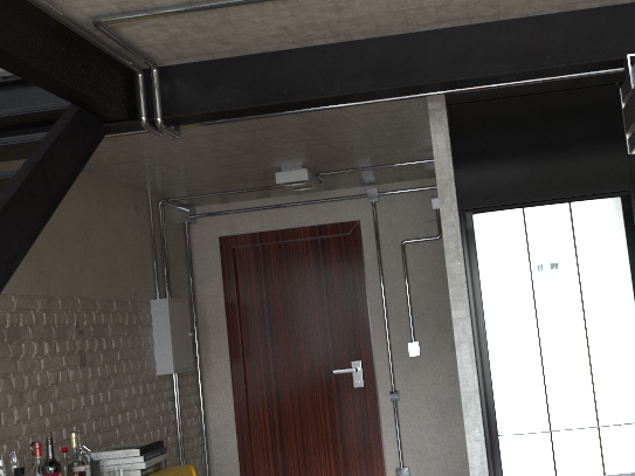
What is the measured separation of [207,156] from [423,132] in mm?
1281

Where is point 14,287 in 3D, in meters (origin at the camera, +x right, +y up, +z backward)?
(-1.49, -0.24, -5.20)

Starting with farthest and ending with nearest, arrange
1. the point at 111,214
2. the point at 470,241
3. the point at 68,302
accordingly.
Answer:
the point at 111,214
the point at 68,302
the point at 470,241

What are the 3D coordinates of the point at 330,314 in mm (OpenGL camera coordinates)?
(103, -591, -8103)

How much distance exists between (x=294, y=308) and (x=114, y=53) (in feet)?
15.2

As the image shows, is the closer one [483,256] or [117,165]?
[483,256]

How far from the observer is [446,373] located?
25.8 feet

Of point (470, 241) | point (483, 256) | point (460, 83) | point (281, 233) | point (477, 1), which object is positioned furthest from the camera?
point (281, 233)

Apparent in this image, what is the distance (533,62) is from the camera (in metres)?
3.84

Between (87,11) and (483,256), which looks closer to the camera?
(87,11)

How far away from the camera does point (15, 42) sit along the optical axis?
10.1 ft

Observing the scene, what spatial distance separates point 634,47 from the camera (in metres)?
3.78

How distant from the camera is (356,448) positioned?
799cm

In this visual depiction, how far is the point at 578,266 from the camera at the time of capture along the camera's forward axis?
16.0ft

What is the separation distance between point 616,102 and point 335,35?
172cm

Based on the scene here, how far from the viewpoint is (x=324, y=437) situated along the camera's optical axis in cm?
803

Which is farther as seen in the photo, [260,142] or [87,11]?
[260,142]

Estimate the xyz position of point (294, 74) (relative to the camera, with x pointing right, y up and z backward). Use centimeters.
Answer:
(-9, 63, -400)

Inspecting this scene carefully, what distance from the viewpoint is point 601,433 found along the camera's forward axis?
4.80 metres

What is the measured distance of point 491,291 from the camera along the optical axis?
494 cm

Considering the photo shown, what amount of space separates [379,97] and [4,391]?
7.72 ft

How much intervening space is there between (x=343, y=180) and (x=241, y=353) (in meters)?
1.61

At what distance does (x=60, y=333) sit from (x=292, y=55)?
95.9 inches
